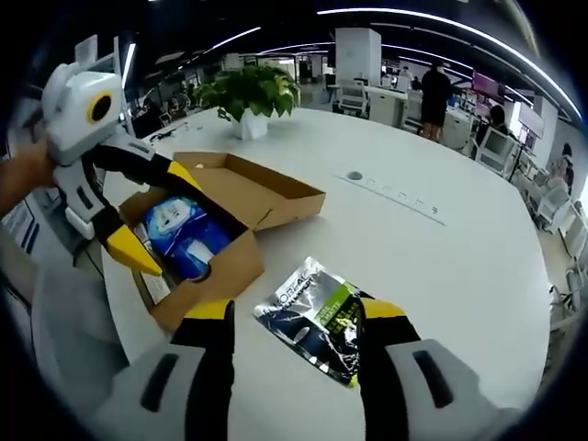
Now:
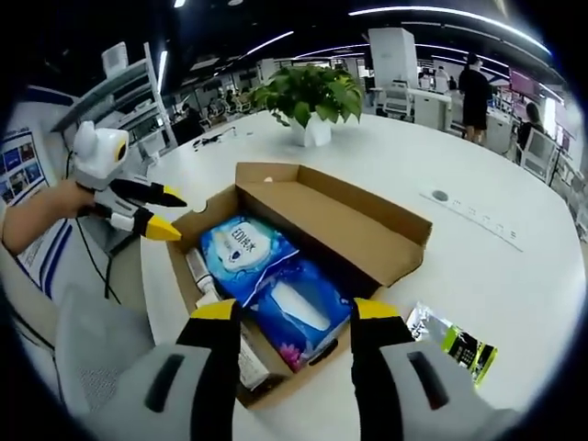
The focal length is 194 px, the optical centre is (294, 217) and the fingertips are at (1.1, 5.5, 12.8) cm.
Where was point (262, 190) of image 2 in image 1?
[191, 174]
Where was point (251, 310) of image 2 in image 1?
[170, 258]
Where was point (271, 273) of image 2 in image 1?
[186, 230]
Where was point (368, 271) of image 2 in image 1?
[244, 221]
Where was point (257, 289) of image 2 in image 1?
[175, 242]
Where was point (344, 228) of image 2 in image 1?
[244, 197]
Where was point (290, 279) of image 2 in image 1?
[199, 234]
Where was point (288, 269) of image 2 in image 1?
[198, 227]
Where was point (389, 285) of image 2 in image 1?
[254, 229]
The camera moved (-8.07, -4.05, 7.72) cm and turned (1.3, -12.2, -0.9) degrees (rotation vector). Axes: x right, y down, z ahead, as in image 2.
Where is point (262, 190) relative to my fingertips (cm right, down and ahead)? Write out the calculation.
Same point in image 1: (191, 174)
Lens distortion: too large to triangulate
Estimated depth: about 31.9 cm
Right of the camera = (x - centre x) * depth / focal length = (262 - 294) * 31.9 / 194 = -5.3 cm
Down from the camera = (y - centre y) * depth / focal length = (190 - 217) * 31.9 / 194 = -4.4 cm
Offset = (right, down, depth) - fingertips = (-5.3, -4.4, 31.9) - (1.1, 5.5, 12.8) = (-6.4, -9.9, 19.1) cm
Would closing now pinch that exact spot? no
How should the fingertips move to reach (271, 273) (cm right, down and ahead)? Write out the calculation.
Same point in image 1: (186, 230)
Lens distortion: significant, but it mostly cancels in the depth
Corrected for the turn = (186, 230) rotated by (-1.3, 12.2, 0.9) degrees = (235, 232)
Shift in y = 232 - 273 = -41 px
Pixels from centre = 232 - 217 = 15 px
Depth = (focal length * move down - pixels from centre * move ahead) / shift = (194 * (-4.05) - 15 * 7.72) / (-41) = (-785.7 - 115.8) / (-41) = -901.5 / (-41) = 22.0 cm
Right of the camera: about -2.6 cm
Down from the camera: about 6.6 cm
Offset = (right, down, depth) - fingertips = (-2.6, 6.6, 22.0) - (1.1, 5.5, 12.8) = (-3.7, 1.1, 9.2) cm
Would closing now pinch that exact spot? no
